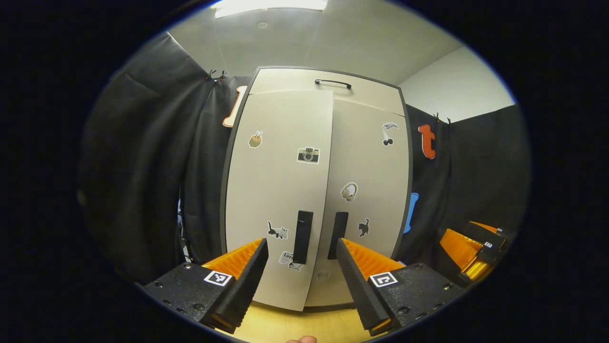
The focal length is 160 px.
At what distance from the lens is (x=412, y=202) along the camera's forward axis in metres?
0.695

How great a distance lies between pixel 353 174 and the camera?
1.123 ft

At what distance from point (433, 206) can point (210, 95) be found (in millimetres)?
1537

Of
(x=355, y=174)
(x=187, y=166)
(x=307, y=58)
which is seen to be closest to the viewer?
(x=355, y=174)

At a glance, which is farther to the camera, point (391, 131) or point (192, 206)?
point (192, 206)

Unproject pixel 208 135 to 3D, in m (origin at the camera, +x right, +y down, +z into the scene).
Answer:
(-0.453, -0.207, 0.595)

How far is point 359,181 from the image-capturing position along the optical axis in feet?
1.121

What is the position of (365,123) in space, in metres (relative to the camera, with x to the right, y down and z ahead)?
(0.158, -0.150, 0.352)

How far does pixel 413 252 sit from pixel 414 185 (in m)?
0.525

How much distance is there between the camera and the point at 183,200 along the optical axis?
0.556 meters

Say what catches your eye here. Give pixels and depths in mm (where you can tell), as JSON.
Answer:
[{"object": "slim bar handle", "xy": [333, 84], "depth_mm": 362}, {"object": "cabinet", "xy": [314, 190]}, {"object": "pale wooden desk", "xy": [295, 323]}, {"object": "cat sticker", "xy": [364, 227]}]

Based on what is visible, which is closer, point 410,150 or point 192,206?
point 410,150

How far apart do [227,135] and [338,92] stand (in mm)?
538

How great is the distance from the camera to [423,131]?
0.749m

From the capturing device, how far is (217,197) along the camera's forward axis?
2.060 ft

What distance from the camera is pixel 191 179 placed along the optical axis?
562mm

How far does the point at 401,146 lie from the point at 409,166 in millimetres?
69

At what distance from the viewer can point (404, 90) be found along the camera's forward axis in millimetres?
1321
